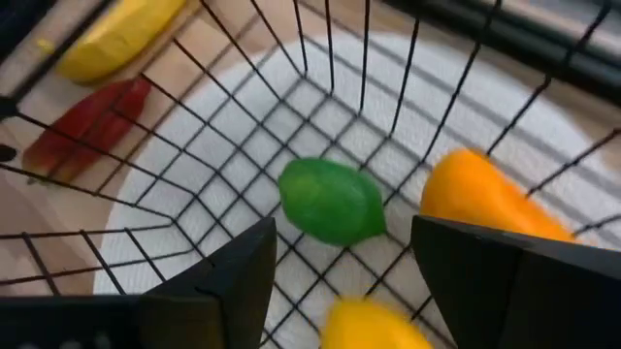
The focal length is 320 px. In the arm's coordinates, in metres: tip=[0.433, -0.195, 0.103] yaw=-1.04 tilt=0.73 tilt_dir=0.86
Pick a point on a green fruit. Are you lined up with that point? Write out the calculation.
Green fruit: pixel (330, 202)
Where the gripper would land if lowered straight down: (378, 252)
Error right in the image ≈ -0.021 m
Error up in the image ≈ 0.025 m
Image right, in the arm's axes = (cos(yaw), sin(yaw)) = (cos(-1.04), sin(-1.04)) = (0.506, -0.862)
Image up, in the arm's axes = (-sin(yaw), cos(yaw)) = (0.862, 0.506)
Move = error right × image right + error up × image up = -0.021 × (0.506, -0.862) + 0.025 × (0.862, 0.506) = (0.011, 0.031) m
Goal = tip + move = (0.433, -0.195) + (0.011, 0.031) = (0.444, -0.164) m
Length of the move = √(0.011² + 0.031²) = 0.033 m
Lined up (within 0.02 m)? 0.033 ≥ 0.02, so no
